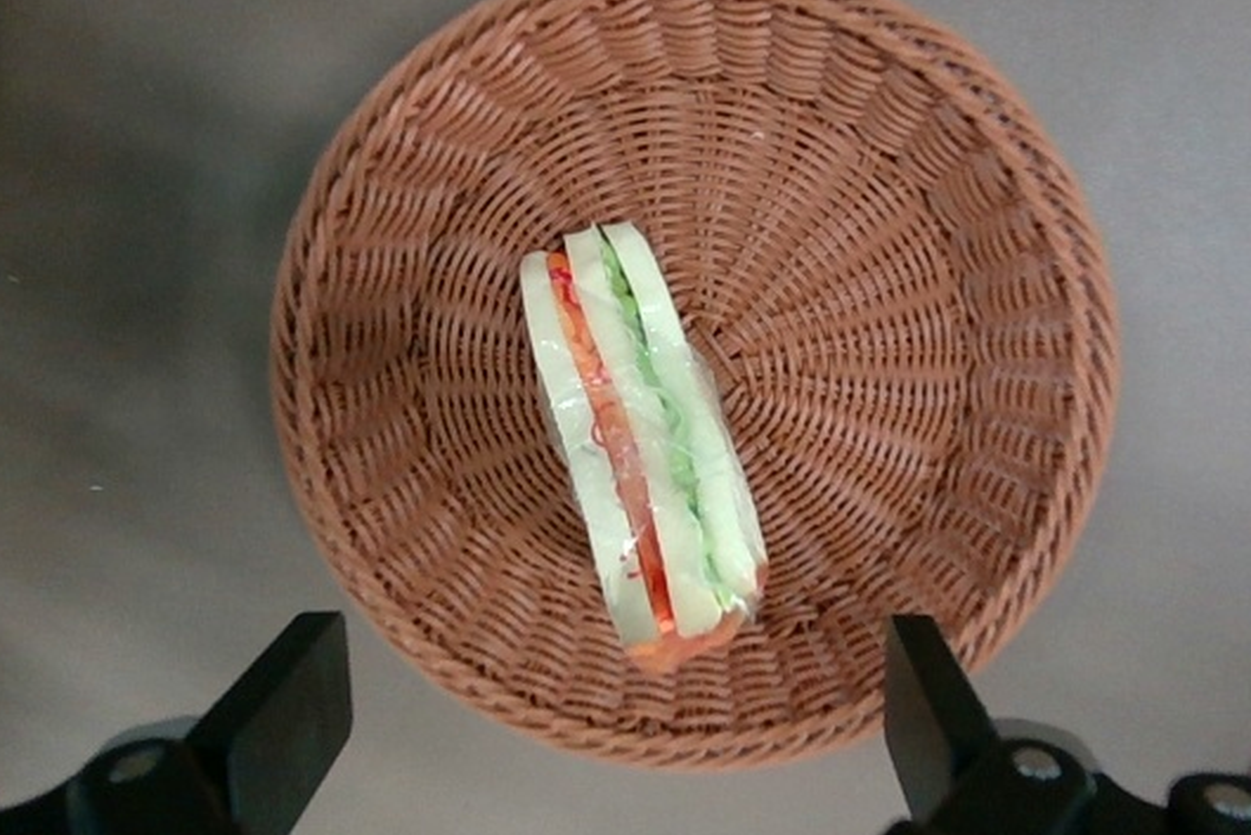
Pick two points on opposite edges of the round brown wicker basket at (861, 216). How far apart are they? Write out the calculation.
Physical size ≈ 29.1 cm
Edges: (339, 574), (1046, 138)
Apparent size = √((1046 - 339)² + (574 - 138)²) = 831 px
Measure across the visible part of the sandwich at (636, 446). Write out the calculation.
Physical size ≈ 5.0 cm
Edges: (569, 467), (721, 422)
Apparent size = √((721 - 569)² + (467 - 422)²) = 159 px
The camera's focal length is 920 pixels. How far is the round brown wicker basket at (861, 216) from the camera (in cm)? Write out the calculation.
Depth = focal length · physical size / apparent size = 920 · 29.1 / 831 = 32.2 cm
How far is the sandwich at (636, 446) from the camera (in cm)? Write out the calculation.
Depth = focal length · physical size / apparent size = 920 · 5.0 / 159 = 28.9 cm
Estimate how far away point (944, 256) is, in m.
0.350
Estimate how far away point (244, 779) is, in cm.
11.4
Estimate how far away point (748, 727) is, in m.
0.347
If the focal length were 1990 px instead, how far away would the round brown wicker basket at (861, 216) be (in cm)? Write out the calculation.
Depth = focal length · physical size / apparent size = 1990 · 29.1 / 831 = 69.7 cm
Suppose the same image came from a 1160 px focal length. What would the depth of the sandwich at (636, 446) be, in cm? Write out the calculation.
Depth = focal length · physical size / apparent size = 1160 · 5.0 / 159 = 36.5 cm
